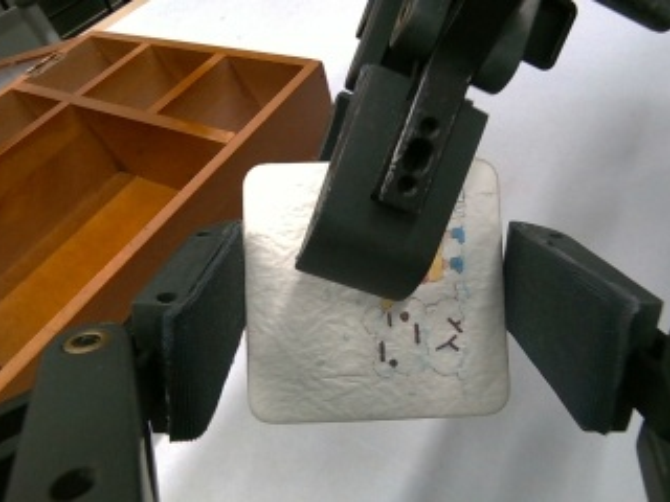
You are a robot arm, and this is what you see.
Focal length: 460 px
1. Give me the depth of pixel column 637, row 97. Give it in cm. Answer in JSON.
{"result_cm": 23.8}
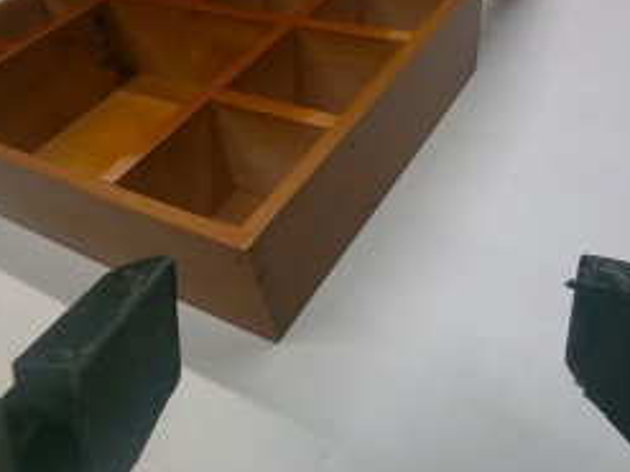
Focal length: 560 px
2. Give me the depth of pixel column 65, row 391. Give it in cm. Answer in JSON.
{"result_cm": 6.4}
